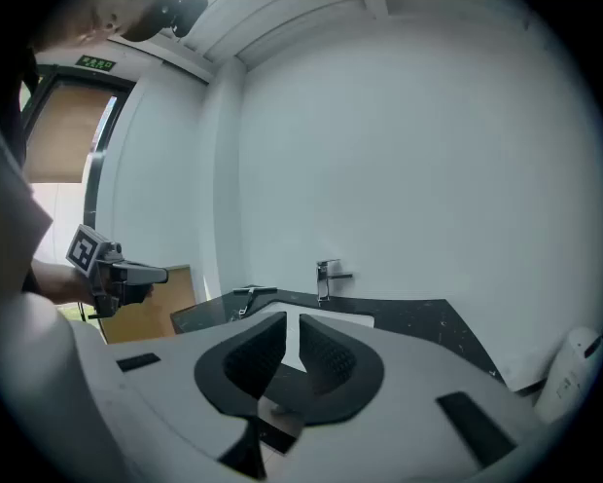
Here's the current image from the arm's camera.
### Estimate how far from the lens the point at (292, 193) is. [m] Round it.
0.66 m

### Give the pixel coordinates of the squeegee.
(249, 291)

